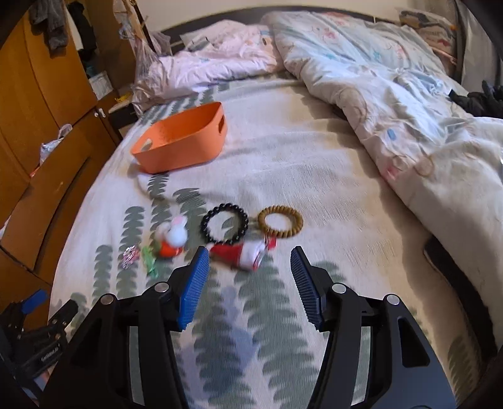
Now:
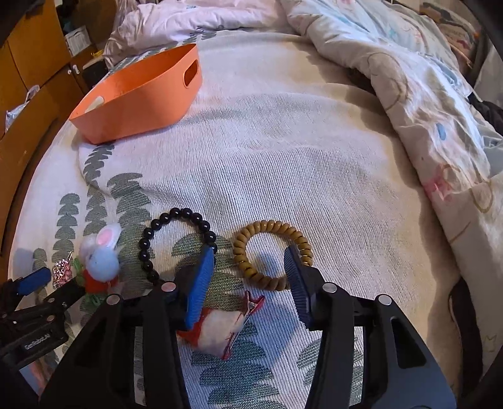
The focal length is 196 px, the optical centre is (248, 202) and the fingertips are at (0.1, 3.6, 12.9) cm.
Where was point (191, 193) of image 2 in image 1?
[232, 195]
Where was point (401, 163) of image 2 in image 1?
[365, 164]
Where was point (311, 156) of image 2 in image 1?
[299, 169]
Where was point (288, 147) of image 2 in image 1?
[285, 166]
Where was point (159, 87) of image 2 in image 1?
[203, 136]
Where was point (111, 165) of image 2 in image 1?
[172, 185]
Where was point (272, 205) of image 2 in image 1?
[278, 197]
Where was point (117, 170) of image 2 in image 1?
[178, 187]
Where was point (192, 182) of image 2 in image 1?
[232, 188]
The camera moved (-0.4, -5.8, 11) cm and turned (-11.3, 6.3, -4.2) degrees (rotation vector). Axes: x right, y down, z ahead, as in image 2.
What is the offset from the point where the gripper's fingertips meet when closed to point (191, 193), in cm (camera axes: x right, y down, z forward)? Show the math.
Same point in image 1: (232, 195)
Lens distortion: small
With the camera's turn undone = (232, 195) rotated by (11.3, -6.3, 4.2) degrees = (211, 153)
Parallax in y = 153 - 193 = -40 px
Pixels from centre = 153 - 202 = -49 px
Depth = (focal length * move down - pixels from centre * move ahead) / parallax = (196 * (-5.8) - (-49) * 11) / (-40) = (-1136.8 - (-539)) / (-40) = -597.8 / (-40) = 14.9 cm
Right of the camera: about -4.5 cm
Down from the camera: about -0.6 cm
From the fingertips = (right, down, depth) - fingertips = (-4.5, -0.6, 14.9) - (0.1, 3.6, 12.9) = (-4.6, -4.2, 2.0) cm
Between the fingers? no
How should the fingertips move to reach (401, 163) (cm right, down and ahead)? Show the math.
Same point in image 1: (365, 164)
Lens distortion: too large to triangulate
Estimated depth: about 16.4 cm
Right of the camera: about 17.0 cm
Down from the camera: about -4.3 cm
From the fingertips = (right, down, depth) - fingertips = (17.0, -4.3, 16.4) - (0.1, 3.6, 12.9) = (16.9, -7.9, 3.5) cm
Between the fingers? no
